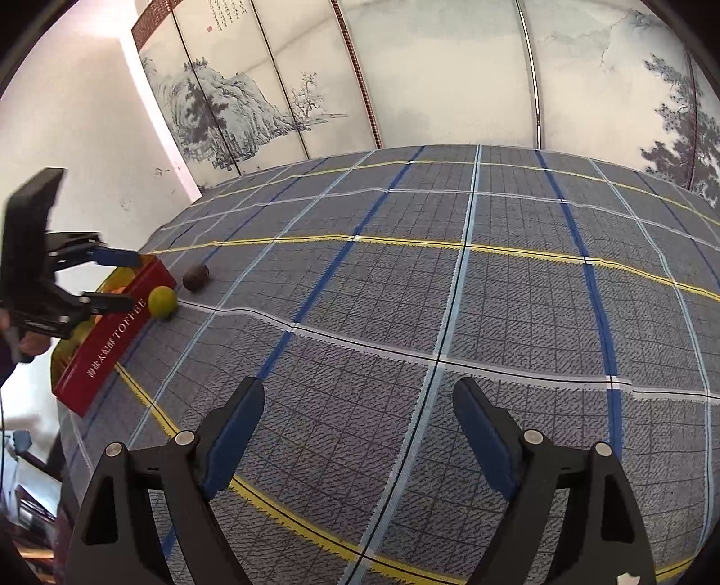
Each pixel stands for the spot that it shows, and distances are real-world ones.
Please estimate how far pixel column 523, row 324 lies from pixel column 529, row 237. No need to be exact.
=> About 10 cm apart.
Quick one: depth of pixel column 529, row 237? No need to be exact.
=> About 20 cm.
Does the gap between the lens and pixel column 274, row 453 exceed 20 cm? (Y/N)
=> N
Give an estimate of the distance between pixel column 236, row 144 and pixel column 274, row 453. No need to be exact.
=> Just about 155 cm.
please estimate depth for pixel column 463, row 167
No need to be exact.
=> The depth is 33 cm.
